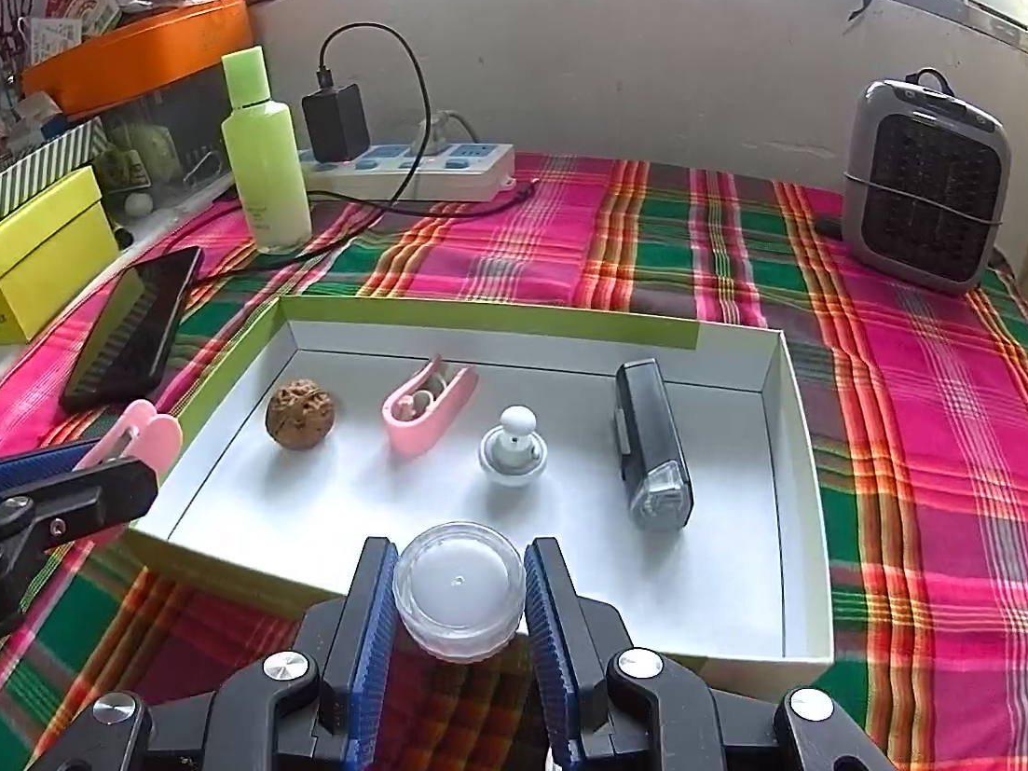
<question>What's the minimum gripper opening that fits around the walnut near (301, 414)?</question>
<answer>0.03 meters</answer>
<question>How far off is the black bike light near (652, 445) from whoever took this picture?</question>
<answer>0.19 meters</answer>
